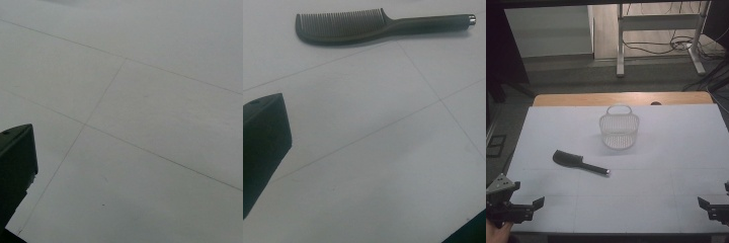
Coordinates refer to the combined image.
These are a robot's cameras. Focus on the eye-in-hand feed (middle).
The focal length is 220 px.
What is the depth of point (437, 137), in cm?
21.2
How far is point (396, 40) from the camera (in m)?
0.261
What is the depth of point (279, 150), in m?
0.080
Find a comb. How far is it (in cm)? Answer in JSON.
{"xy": [373, 26], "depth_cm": 25.9}
